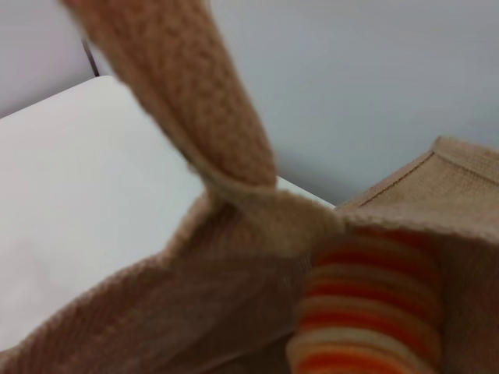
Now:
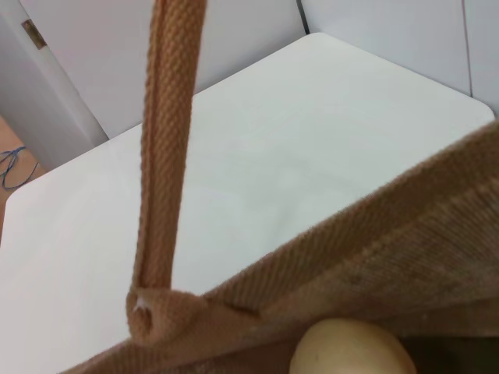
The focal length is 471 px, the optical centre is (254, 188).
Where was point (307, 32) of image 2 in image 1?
[97, 75]
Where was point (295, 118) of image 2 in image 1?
[74, 158]
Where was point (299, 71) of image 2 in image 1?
[85, 111]
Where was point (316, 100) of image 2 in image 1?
[98, 140]
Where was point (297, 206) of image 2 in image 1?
[65, 249]
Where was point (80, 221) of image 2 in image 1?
out of view
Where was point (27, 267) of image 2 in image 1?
out of view
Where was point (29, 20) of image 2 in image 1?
out of view
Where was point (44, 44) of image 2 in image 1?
out of view
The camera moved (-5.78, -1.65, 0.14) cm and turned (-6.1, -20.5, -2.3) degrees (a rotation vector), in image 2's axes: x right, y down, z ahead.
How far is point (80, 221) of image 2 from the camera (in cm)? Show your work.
Match in image 1: out of view, so can't triangulate
Depth by eye ≈ 65.9 cm
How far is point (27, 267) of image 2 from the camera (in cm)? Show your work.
Match in image 1: out of view, so can't triangulate
Depth by eye ≈ 61.8 cm
